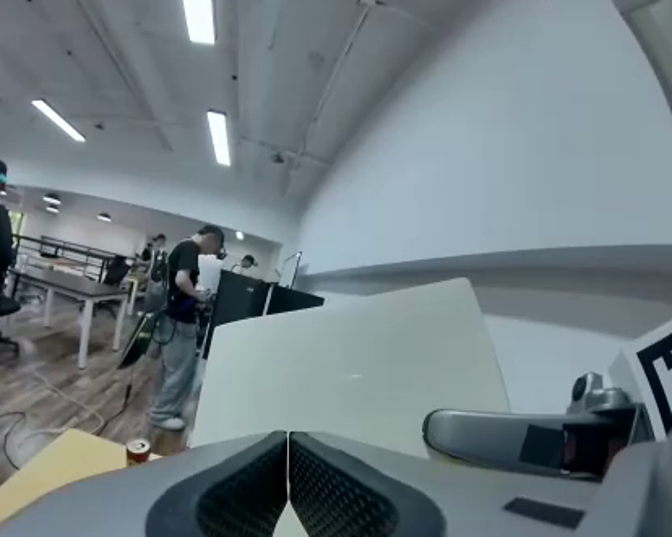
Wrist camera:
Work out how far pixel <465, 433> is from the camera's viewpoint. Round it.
0.12 meters
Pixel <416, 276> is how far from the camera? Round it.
1.27 meters
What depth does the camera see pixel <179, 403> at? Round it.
1.33 meters
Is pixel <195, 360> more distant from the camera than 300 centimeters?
no
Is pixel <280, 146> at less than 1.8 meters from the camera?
no
